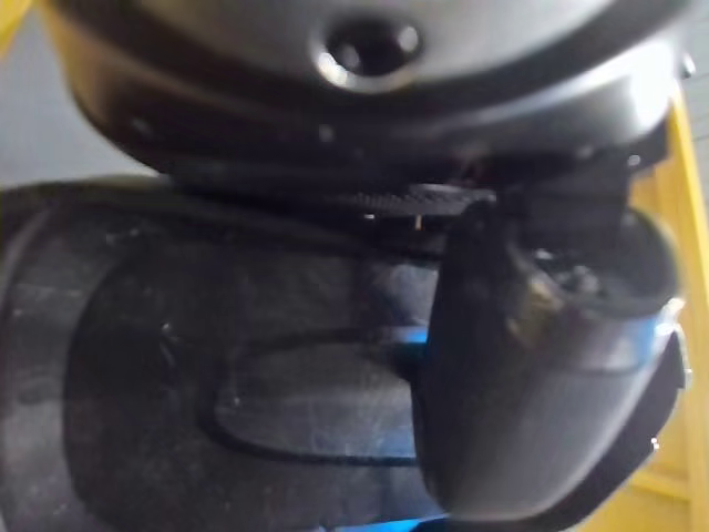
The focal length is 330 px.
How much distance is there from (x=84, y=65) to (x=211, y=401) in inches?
2.61

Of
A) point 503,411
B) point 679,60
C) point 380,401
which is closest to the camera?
point 679,60

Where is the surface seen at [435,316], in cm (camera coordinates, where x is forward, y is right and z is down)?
(7.2, 1.4, 0.7)

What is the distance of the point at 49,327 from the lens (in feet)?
0.223

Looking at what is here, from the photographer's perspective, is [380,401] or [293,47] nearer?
[293,47]

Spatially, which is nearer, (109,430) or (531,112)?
(531,112)

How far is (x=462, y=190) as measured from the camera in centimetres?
6.7

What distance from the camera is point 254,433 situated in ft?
0.267

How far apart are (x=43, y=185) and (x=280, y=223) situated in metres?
0.046

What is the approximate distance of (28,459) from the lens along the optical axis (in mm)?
65

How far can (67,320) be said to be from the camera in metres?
0.070

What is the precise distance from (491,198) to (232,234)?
55mm

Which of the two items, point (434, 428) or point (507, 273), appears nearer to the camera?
point (507, 273)

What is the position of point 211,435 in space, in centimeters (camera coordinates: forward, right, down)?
(7.7, -3.7, 3.5)

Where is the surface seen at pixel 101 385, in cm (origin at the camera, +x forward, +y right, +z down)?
(7.2, -5.8, 2.2)

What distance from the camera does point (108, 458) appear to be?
0.073 meters

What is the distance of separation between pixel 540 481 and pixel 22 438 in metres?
0.102

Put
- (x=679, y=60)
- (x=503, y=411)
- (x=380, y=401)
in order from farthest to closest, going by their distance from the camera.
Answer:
(x=380, y=401), (x=503, y=411), (x=679, y=60)

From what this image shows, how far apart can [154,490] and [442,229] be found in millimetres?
93

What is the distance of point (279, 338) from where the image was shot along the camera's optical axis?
0.080m

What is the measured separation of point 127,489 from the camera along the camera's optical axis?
0.246 feet

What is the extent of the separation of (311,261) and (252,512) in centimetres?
7.1

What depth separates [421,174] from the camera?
2.44 inches
